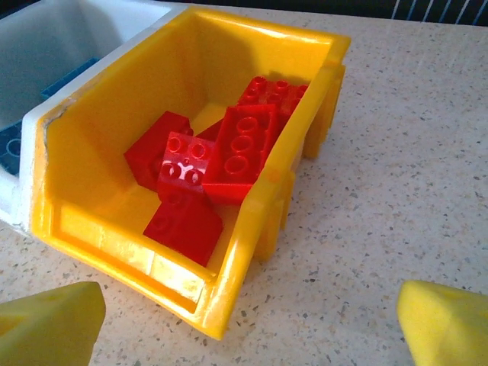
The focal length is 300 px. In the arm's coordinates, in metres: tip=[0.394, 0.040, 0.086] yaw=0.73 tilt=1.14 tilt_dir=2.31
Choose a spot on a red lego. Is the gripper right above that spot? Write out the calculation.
Red lego: pixel (248, 135)
Spot straight below the gripper: (252, 347)
Gap right in the picture ≈ 0.000 m
Gap up in the picture ≈ 0.102 m
Picture right, in the arm's axes = (cos(yaw), sin(yaw)) = (cos(0.73), sin(0.73)) = (0.745, 0.667)
Picture up, in the arm's axes = (-sin(yaw), cos(yaw)) = (-0.667, 0.745)
Move = gap right × picture right + gap up × picture up = 0.000 × (0.745, 0.667) + 0.102 × (-0.667, 0.745) = (-0.068, 0.076) m
New position = tip + move = (0.394, 0.040) + (-0.068, 0.076) = (0.326, 0.116) m
Distance to move = √((-0.068)² + 0.076²) = 0.102 m
Lined up (within 0.02 m)? 0.102 ≥ 0.02, so no
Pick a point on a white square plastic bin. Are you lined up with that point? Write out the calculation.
White square plastic bin: pixel (48, 38)
Spot straight below the gripper: (252, 347)
Gap right in the picture ≈ -0.164 m
Gap up in the picture ≈ 0.217 m
Picture right, in the arm's axes = (cos(yaw), sin(yaw)) = (cos(0.73), sin(0.73)) = (0.745, 0.667)
Picture up, in the arm's axes = (-sin(yaw), cos(yaw)) = (-0.667, 0.745)
Move = gap right × picture right + gap up × picture up = -0.164 × (0.745, 0.667) + 0.217 × (-0.667, 0.745) = (-0.267, 0.052) m
New position = tip + move = (0.394, 0.040) + (-0.267, 0.052) = (0.127, 0.092) m
Distance to move = √((-0.267)² + 0.052²) = 0.272 m
Lined up (within 0.02 m)? 0.272 ≥ 0.02, so no
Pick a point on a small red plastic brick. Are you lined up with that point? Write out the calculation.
Small red plastic brick: pixel (145, 154)
Spot straight below the gripper: (252, 347)
Gap right in the picture ≈ -0.066 m
Gap up in the picture ≈ 0.103 m
Picture right, in the arm's axes = (cos(yaw), sin(yaw)) = (cos(0.73), sin(0.73)) = (0.745, 0.667)
Picture up, in the arm's axes = (-sin(yaw), cos(yaw)) = (-0.667, 0.745)
Move = gap right × picture right + gap up × picture up = -0.066 × (0.745, 0.667) + 0.103 × (-0.667, 0.745) = (-0.118, 0.033) m
New position = tip + move = (0.394, 0.040) + (-0.118, 0.033) = (0.276, 0.073) m
Distance to move = √((-0.118)² + 0.033²) = 0.123 m
Lined up (within 0.02 m)? 0.123 ≥ 0.02, so no
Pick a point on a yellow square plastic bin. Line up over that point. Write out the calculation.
Yellow square plastic bin: pixel (192, 69)
Spot straight below the gripper: (252, 347)
Gap right in the picture ≈ -0.042 m
Gap up in the picture ≈ 0.181 m
Picture right, in the arm's axes = (cos(yaw), sin(yaw)) = (cos(0.73), sin(0.73)) = (0.745, 0.667)
Picture up, in the arm's axes = (-sin(yaw), cos(yaw)) = (-0.667, 0.745)
Move = gap right × picture right + gap up × picture up = -0.042 × (0.745, 0.667) + 0.181 × (-0.667, 0.745) = (-0.152, 0.107) m
New position = tip + move = (0.394, 0.040) + (-0.152, 0.107) = (0.242, 0.147) m
Distance to move = √((-0.152)² + 0.107²) = 0.186 m
Lined up to begin with (within 0.02 m)? 0.186 ≥ 0.02, so no
